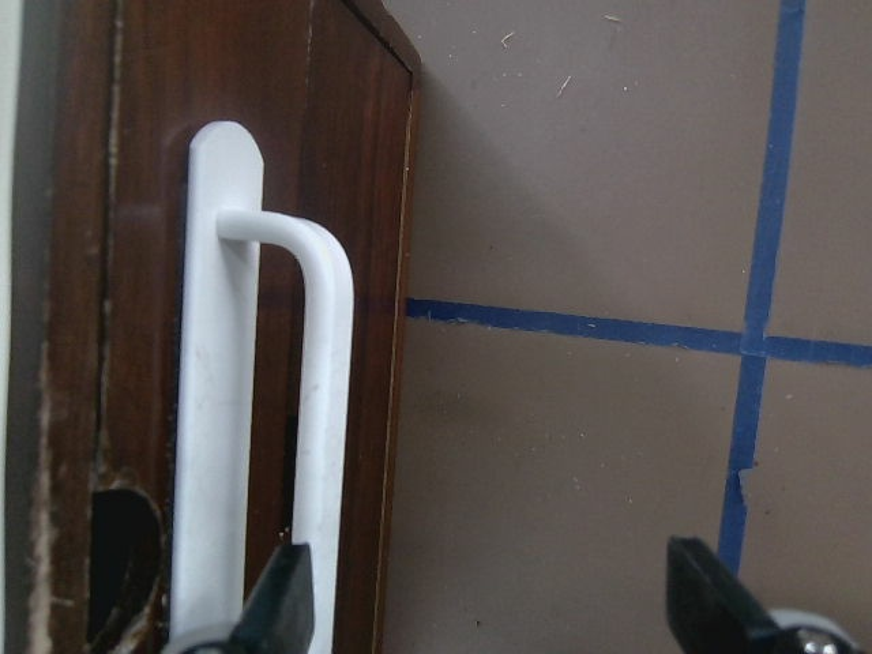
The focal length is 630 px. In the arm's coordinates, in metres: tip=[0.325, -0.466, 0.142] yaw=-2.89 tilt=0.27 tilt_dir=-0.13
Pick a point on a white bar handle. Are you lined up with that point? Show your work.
White bar handle: pixel (228, 224)
Spot straight below the gripper: (542, 448)
Gap right in the picture ≈ -0.055 m
Gap up in the picture ≈ 0.083 m
Picture right, in the arm's axes = (cos(yaw), sin(yaw)) = (cos(-2.89), sin(-2.89)) = (-0.969, -0.249)
Picture up, in the arm's axes = (-sin(yaw), cos(yaw)) = (0.249, -0.969)
Move = gap right × picture right + gap up × picture up = -0.055 × (-0.969, -0.249) + 0.083 × (0.249, -0.969) = (0.074, -0.067) m
New position = tip + move = (0.325, -0.466) + (0.074, -0.067) = (0.399, -0.533) m
Distance to move = √(0.074² + (-0.067)²) = 0.100 m
Lined up (within 0.02 m)? 0.100 ≥ 0.02, so no
